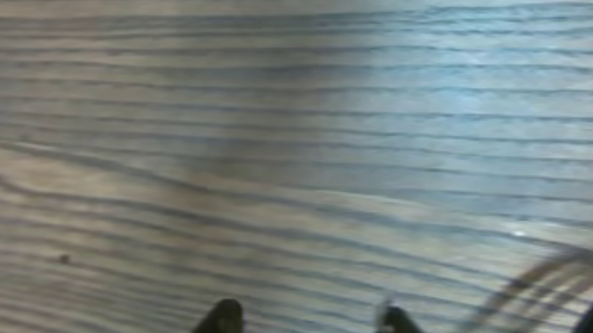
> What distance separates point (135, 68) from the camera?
0.174 metres
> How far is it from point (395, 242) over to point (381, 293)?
0.017 metres
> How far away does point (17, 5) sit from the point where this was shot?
0.174 metres
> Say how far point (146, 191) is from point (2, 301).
0.062 metres
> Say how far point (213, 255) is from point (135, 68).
0.064 metres
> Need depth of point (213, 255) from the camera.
0.179 metres
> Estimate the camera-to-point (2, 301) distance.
0.186 metres
